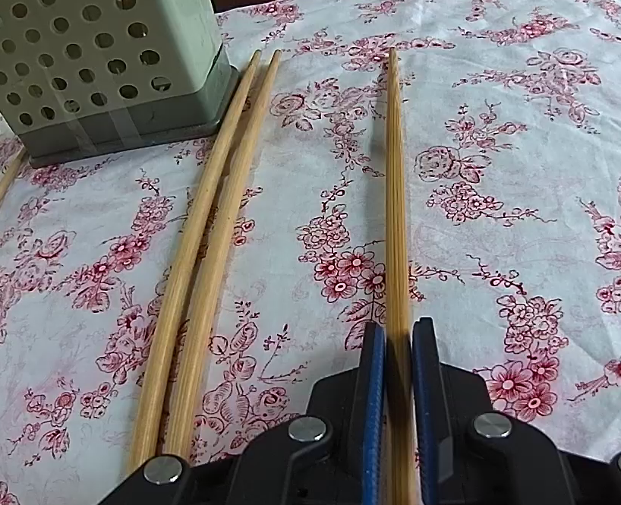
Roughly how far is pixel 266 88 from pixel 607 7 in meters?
0.220

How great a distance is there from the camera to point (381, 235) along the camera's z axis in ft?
0.492

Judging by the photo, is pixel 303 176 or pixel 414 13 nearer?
pixel 303 176

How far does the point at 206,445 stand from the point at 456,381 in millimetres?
70

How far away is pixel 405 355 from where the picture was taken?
0.392ft

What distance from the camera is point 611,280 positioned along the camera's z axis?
120 mm

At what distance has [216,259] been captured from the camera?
15.5 centimetres

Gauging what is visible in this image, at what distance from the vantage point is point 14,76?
18.1cm

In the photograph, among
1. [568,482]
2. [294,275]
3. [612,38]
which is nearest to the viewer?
[568,482]

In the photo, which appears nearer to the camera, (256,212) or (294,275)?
(294,275)

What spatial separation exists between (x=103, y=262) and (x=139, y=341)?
0.043m

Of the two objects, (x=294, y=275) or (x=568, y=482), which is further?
(x=294, y=275)

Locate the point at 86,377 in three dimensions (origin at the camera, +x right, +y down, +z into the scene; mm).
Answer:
(-76, 42, 140)

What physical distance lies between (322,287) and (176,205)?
7.3cm

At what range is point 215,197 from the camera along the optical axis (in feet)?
0.586

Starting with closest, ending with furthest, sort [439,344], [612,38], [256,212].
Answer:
[439,344] → [256,212] → [612,38]

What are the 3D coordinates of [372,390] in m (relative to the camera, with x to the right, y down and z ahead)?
(0.012, 0.028, 0.092)

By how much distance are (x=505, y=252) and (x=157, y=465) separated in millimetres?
114

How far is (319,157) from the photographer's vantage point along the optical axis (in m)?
0.179

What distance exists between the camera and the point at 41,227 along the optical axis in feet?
0.634

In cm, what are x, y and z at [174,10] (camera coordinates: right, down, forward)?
(-5.7, -9.1, 16.0)

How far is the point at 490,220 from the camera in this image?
5.68 inches

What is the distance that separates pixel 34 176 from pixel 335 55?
0.174 m
